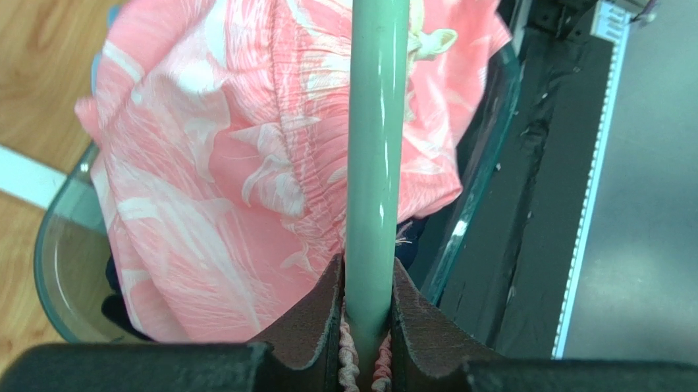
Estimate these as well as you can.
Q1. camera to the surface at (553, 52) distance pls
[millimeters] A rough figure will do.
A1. Around 452 mm.

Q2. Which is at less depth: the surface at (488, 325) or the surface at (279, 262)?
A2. The surface at (279, 262).

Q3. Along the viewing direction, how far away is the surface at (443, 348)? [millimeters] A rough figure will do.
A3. Around 74 mm.

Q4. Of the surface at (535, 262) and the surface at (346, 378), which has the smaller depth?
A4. The surface at (346, 378).

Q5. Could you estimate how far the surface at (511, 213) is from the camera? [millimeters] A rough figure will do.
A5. Around 404 mm.

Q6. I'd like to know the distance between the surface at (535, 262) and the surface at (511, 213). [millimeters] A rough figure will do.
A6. Around 52 mm.

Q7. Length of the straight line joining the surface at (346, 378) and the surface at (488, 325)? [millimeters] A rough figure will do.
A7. Around 315 mm.

